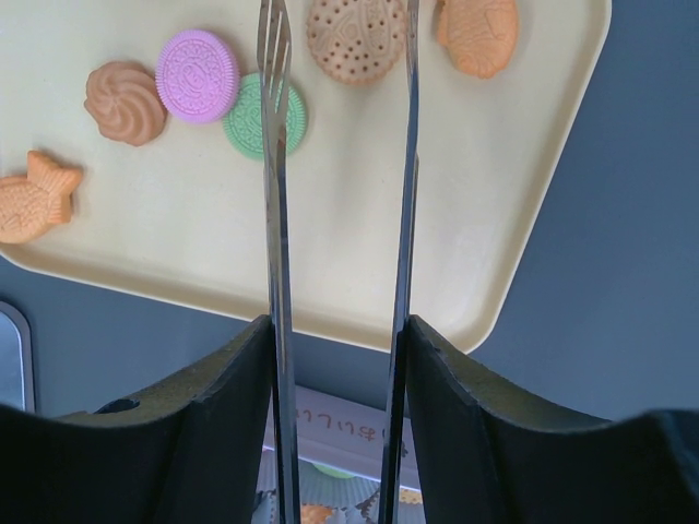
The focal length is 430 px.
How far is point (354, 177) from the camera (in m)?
0.237
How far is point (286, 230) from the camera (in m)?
0.249
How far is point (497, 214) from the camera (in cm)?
24.0
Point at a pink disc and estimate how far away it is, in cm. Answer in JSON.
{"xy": [197, 74], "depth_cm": 21.1}
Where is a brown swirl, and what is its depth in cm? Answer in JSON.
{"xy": [126, 103], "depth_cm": 21.5}
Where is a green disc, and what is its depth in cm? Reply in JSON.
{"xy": [249, 131], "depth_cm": 22.3}
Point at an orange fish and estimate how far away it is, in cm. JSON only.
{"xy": [35, 194], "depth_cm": 23.2}
